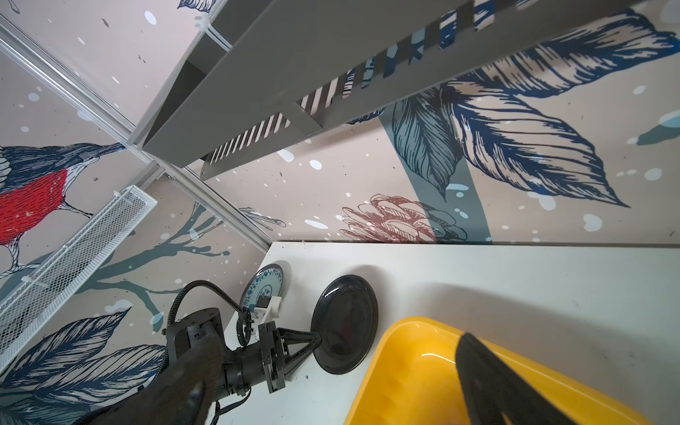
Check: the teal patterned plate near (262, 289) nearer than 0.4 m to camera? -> No.
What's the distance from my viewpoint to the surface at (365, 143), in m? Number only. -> 0.354
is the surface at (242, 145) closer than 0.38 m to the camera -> Yes.
